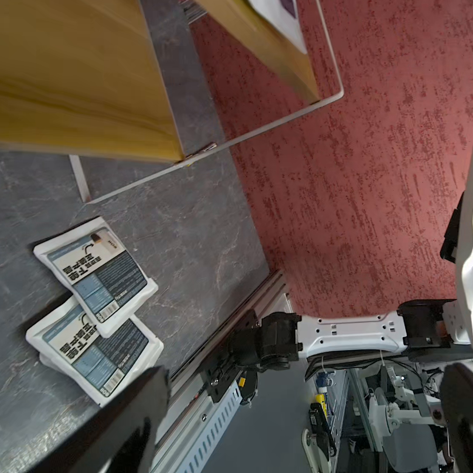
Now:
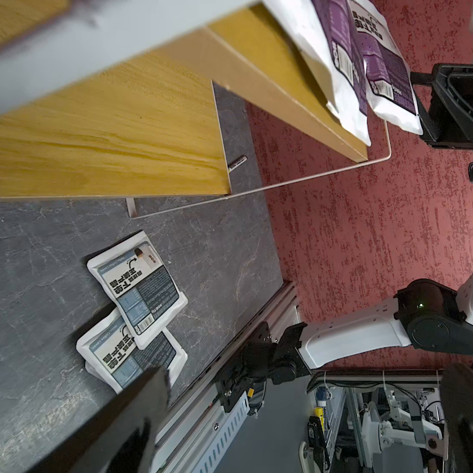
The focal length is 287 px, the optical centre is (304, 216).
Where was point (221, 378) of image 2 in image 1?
[206, 367]
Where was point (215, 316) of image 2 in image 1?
[193, 305]
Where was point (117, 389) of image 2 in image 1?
[80, 382]
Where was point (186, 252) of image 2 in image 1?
[154, 240]
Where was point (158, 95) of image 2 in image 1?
[81, 47]
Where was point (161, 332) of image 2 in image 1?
[129, 320]
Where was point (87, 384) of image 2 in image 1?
[44, 378]
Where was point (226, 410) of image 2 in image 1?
[215, 400]
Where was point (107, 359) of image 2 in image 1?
[65, 349]
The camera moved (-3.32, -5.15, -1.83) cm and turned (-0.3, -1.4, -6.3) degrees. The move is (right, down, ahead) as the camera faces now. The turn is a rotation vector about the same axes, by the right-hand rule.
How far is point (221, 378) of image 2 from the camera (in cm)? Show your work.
Match in image 1: (206, 367)
Lens distortion: small, but non-square pixels can throw off triangulation
Estimated depth ≈ 51.2 cm
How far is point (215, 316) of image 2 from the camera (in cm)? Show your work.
Match in image 1: (193, 305)
Lens distortion: small, but non-square pixels can throw off triangulation
Estimated depth ≈ 53.8 cm
